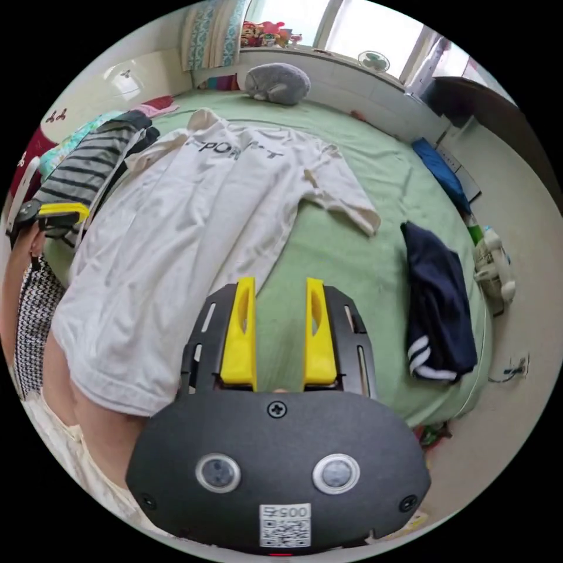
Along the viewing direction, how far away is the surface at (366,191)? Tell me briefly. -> The depth of the surface at (366,191) is 306 millimetres.
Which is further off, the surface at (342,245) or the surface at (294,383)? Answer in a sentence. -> Given the surface at (342,245) and the surface at (294,383), the farther one from the lens is the surface at (342,245).
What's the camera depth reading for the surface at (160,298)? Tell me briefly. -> The scene depth at the surface at (160,298) is 186 millimetres.
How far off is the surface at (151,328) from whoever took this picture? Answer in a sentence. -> Measured from the camera, the surface at (151,328) is 175 millimetres away.
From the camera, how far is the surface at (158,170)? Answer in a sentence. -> The distance between the lens and the surface at (158,170) is 264 millimetres.
